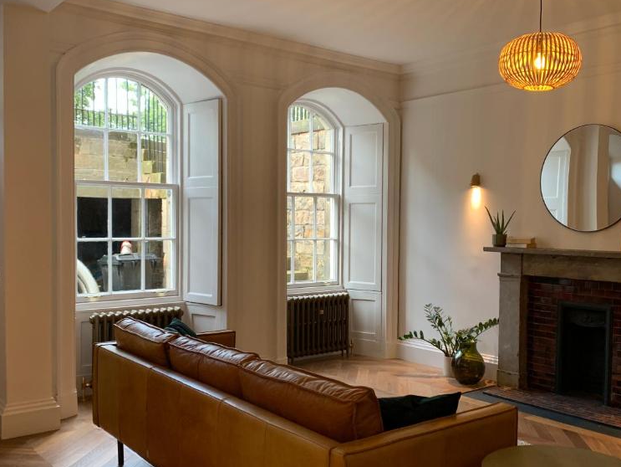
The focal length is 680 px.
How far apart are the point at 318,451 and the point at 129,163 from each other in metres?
4.12

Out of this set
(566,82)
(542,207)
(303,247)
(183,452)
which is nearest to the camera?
(183,452)

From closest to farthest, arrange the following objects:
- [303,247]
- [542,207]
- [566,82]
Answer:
[566,82]
[542,207]
[303,247]

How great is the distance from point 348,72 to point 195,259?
225cm

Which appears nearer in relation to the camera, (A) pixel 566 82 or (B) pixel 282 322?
(A) pixel 566 82

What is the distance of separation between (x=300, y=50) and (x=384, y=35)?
79 cm

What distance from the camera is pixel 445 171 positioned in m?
6.33

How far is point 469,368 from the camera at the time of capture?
565 cm

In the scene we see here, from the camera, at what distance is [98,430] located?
448cm

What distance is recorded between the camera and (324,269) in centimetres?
715

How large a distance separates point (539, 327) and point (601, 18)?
2441 millimetres

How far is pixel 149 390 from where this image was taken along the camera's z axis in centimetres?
335

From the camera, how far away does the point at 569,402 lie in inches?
201

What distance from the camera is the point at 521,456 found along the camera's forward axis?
2.56 meters

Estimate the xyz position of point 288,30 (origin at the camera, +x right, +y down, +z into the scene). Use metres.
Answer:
(-0.17, -1.64, 5.61)

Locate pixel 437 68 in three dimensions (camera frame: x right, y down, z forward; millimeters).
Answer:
(1187, -1538, 6377)

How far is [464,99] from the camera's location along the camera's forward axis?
20.1ft

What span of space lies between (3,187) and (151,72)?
1882mm

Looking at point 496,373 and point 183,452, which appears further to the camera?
point 496,373

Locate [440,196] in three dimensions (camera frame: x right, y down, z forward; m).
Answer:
(1.22, -0.35, 6.37)

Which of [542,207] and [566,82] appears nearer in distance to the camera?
[566,82]

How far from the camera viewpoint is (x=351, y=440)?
2.32 m

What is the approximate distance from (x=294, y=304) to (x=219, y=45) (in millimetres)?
2427
